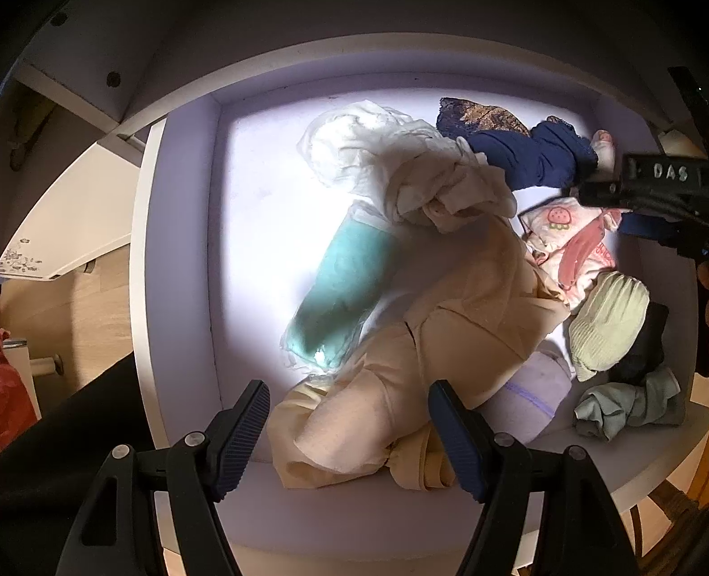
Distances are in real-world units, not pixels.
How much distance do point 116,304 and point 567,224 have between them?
1385 mm

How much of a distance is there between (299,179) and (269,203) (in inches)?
1.16

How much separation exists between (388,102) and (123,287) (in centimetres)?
121.7

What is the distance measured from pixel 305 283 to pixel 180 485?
159 millimetres

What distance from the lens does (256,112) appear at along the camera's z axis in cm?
20.3

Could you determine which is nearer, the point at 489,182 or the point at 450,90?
the point at 489,182

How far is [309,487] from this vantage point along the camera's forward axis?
0.485 feet

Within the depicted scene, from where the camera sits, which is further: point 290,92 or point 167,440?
point 290,92

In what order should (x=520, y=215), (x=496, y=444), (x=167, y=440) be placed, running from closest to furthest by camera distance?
(x=496, y=444)
(x=167, y=440)
(x=520, y=215)

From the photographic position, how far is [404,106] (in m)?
0.19

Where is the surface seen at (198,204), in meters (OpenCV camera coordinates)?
(-0.119, -0.066, 0.183)

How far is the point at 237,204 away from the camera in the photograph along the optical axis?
0.660 ft

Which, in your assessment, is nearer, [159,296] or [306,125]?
[159,296]

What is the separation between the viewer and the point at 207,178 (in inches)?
7.71

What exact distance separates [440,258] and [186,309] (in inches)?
6.91

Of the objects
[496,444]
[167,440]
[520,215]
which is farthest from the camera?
[520,215]

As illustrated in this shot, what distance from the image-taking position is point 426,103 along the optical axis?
189 mm

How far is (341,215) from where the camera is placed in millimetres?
196

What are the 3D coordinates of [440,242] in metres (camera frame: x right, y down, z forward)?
(0.058, -0.031, 0.181)

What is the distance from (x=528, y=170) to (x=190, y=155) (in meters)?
0.24

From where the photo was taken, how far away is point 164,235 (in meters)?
0.14

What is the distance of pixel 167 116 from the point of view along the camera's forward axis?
12.9 centimetres

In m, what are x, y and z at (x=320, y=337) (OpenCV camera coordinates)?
(-0.020, 0.029, 0.162)
